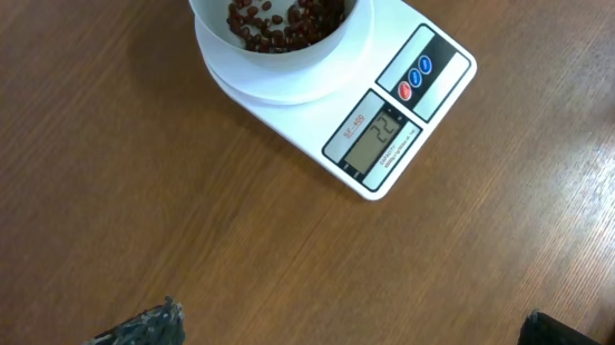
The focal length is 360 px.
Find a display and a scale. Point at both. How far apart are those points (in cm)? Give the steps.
Display: pixel (377, 137), depth ≈ 29.5 cm
Scale: pixel (358, 107), depth ≈ 29.5 cm
Offset across the image ≈ 2.9 cm
Depth offset = 29.5 - 29.5 = 0.0 cm
Distance = √(offset across the image² + depth offset²) = √(2.9² + 0.0²) = 2.9 cm
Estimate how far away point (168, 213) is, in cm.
30.5
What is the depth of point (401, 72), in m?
0.301
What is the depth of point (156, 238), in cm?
30.2
